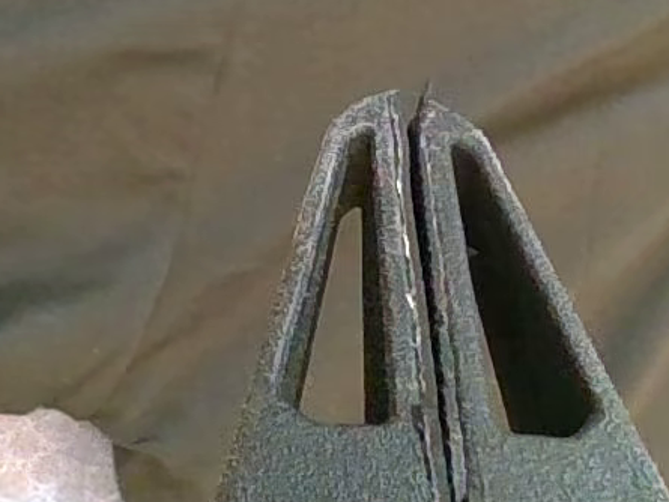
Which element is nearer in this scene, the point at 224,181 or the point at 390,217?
the point at 390,217

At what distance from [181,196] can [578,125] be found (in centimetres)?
11.6

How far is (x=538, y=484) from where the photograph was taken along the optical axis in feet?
0.263

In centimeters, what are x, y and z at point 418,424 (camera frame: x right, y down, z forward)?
(0.7, 1.4, 8.4)

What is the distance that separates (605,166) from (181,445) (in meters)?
0.139

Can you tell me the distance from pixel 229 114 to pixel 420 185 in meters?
0.120

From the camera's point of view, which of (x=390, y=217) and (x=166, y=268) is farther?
(x=166, y=268)

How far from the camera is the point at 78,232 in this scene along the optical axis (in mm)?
211

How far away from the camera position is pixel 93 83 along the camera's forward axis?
0.678ft

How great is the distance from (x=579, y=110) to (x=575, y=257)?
0.041 meters

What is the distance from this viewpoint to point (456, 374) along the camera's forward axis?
0.088 meters

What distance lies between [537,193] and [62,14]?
0.133 meters

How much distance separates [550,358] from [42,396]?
5.35 inches

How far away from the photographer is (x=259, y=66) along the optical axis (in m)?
0.220

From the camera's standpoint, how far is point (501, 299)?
0.103 m

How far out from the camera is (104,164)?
21.2 cm

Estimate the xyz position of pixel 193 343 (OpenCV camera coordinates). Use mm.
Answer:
(-32, 20, 224)

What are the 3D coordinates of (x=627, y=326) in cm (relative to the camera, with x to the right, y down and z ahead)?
(8.4, 2.1, 28.3)

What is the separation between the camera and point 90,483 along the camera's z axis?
22.3cm

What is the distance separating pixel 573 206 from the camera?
27.1cm
